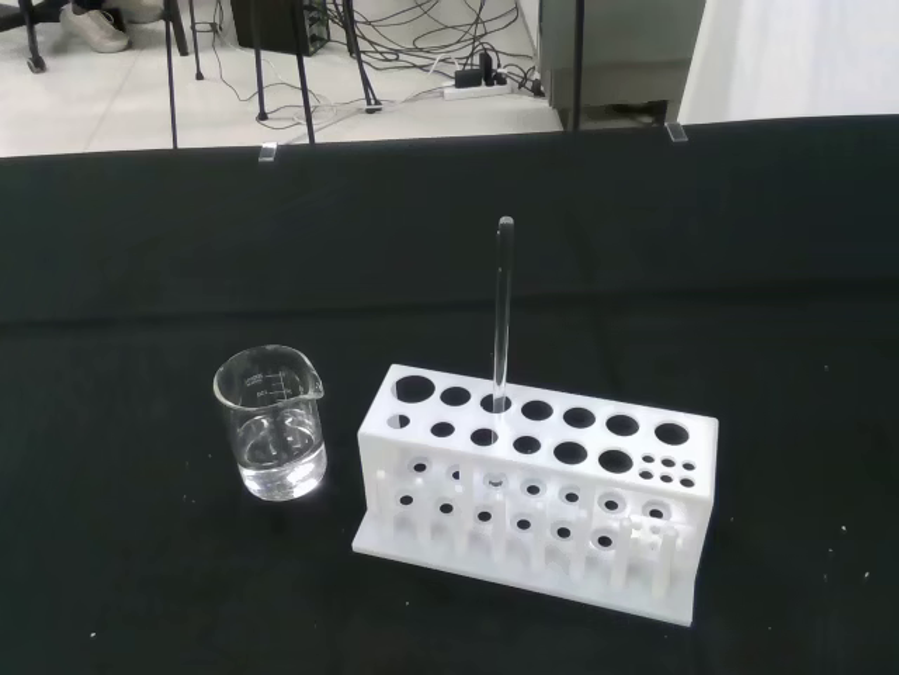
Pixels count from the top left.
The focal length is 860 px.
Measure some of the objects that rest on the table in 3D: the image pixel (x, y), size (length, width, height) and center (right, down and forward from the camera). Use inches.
white test tube rack: [592, 501]; [8.9, 3.8, 3.5]; [2.2, 4.0, 22.9] in
clear glass beaker: [268, 397]; [2.7, 2.7, 3.9]; [-5.0, 2.5, 24.7] in

